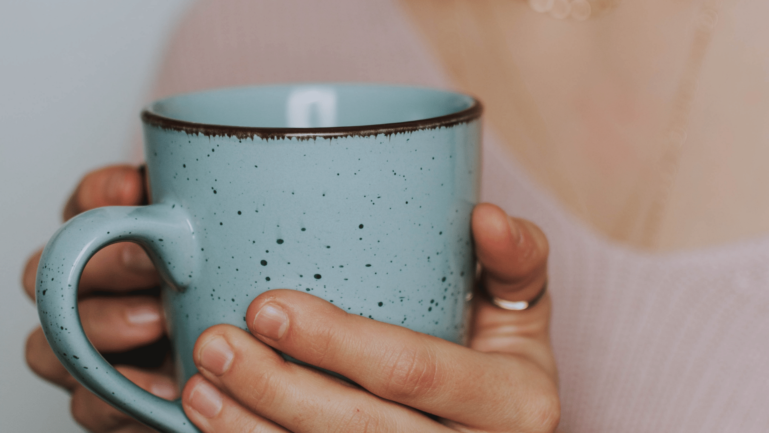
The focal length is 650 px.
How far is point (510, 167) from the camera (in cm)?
30.6
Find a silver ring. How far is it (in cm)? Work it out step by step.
Location: (519, 303)
Edge pixels: (497, 306), (547, 290)
Apparent size = √((547 − 497)² + (306 − 290)²) = 52 px
True size ≈ 1.8 cm
Depth = focal length × true size ÷ apparent size = 650 × 1.8 ÷ 52 = 22.5 cm
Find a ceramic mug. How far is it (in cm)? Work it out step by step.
Location: (282, 219)
Edge pixels: (36, 296), (479, 155)
Apparent size = √((479 − 36)² + (296 − 155)²) = 465 px
True size ≈ 10.8 cm
Depth = focal length × true size ÷ apparent size = 650 × 10.8 ÷ 465 = 15.1 cm
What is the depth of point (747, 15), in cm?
26.8
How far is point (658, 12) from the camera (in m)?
0.29
